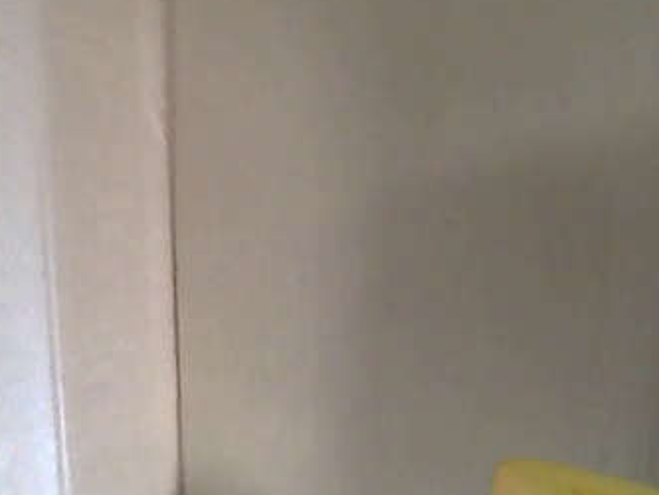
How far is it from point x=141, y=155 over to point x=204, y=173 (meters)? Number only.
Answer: 0.021
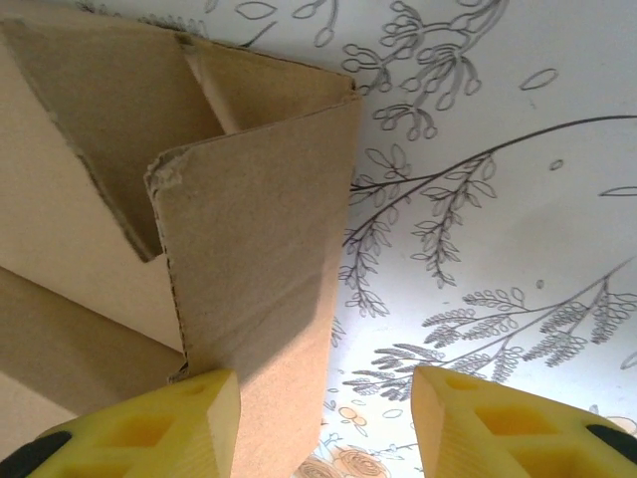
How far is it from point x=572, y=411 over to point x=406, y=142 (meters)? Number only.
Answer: 0.068
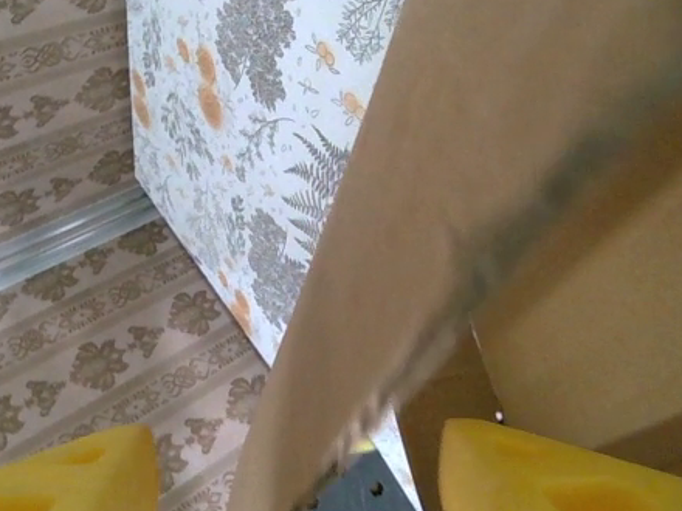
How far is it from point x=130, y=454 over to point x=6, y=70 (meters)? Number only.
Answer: 0.600
